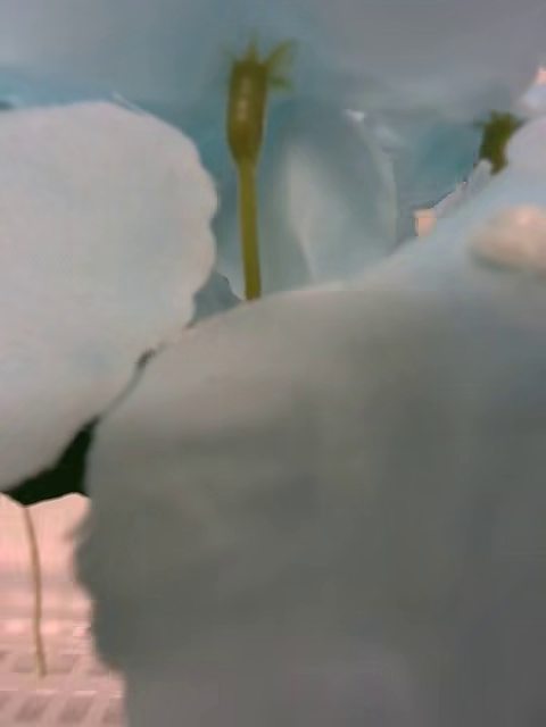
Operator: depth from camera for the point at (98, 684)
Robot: The camera sees the point at (98, 684) at a depth of 285 mm.
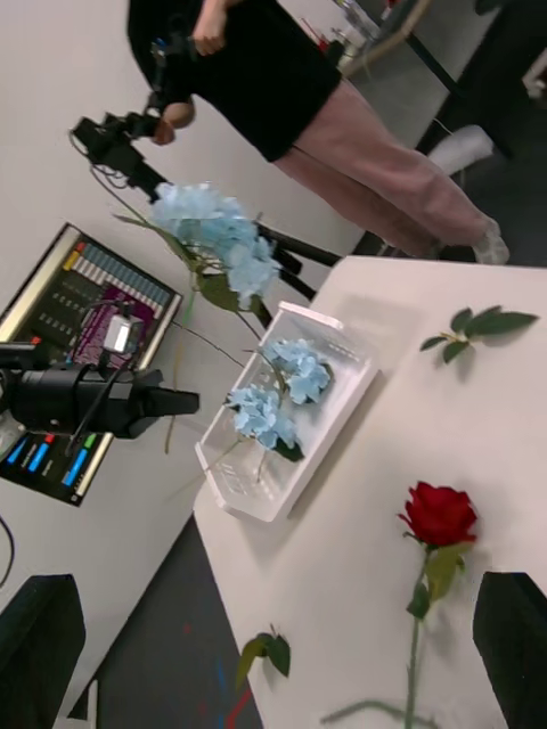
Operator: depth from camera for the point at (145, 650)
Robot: The camera sees the point at (145, 650) at a depth of 2505 mm.
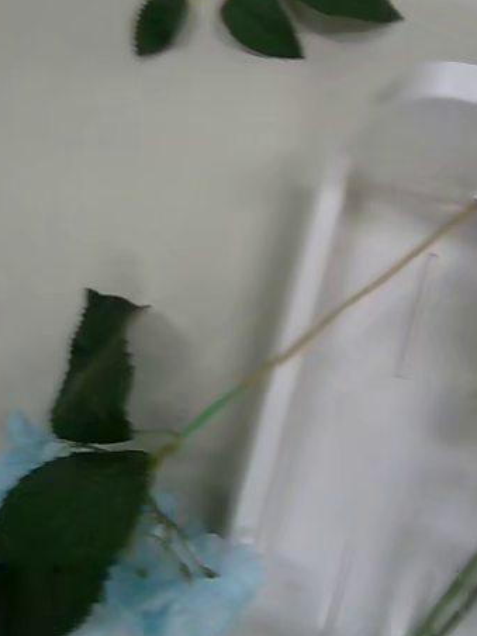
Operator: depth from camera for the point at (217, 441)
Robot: The camera sees the point at (217, 441) at a depth of 341 mm.
